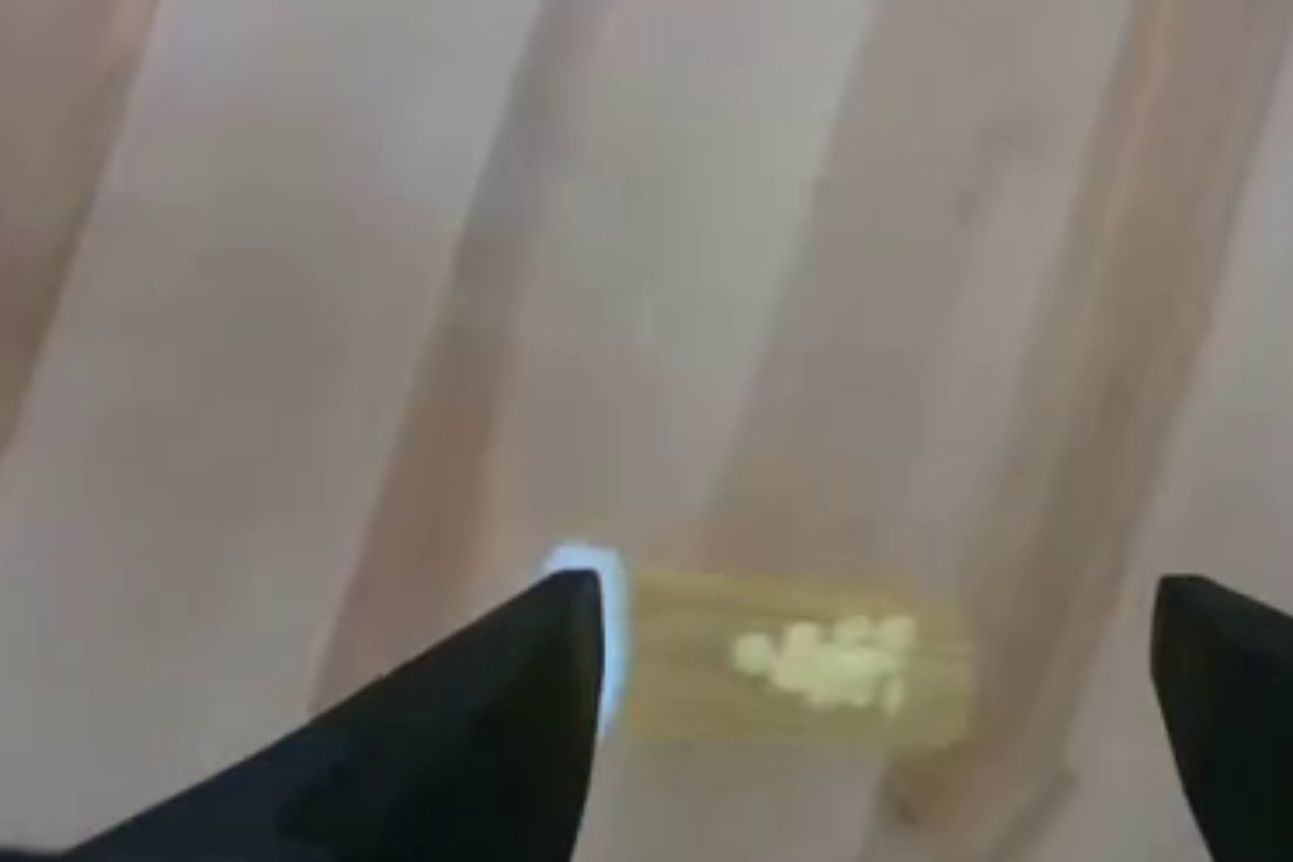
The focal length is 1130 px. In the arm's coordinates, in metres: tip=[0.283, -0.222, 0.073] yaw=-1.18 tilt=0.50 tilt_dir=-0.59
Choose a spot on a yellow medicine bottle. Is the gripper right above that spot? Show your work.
Yellow medicine bottle: pixel (790, 662)
Where the gripper would land: (669, 520)
Error right in the picture ≈ 0.019 m
Error up in the picture ≈ -0.023 m
Picture right, in the arm's axes = (cos(yaw), sin(yaw)) = (cos(-1.18), sin(-1.18)) = (0.381, -0.925)
Picture up, in the arm's axes = (-sin(yaw), cos(yaw)) = (0.925, 0.381)
Move = error right * picture right + error up * picture up = 0.019 * (0.381, -0.925) + (-0.023) * (0.925, 0.381) = (-0.014, -0.026) m
Target = tip + move = (0.283, -0.222) + (-0.014, -0.026) = (0.269, -0.248) m
Distance to move = sqrt((-0.014)^2 + (-0.026)^2) = 0.030 m
Lined up (within 0.02 m)? 0.030 >= 0.02, so no
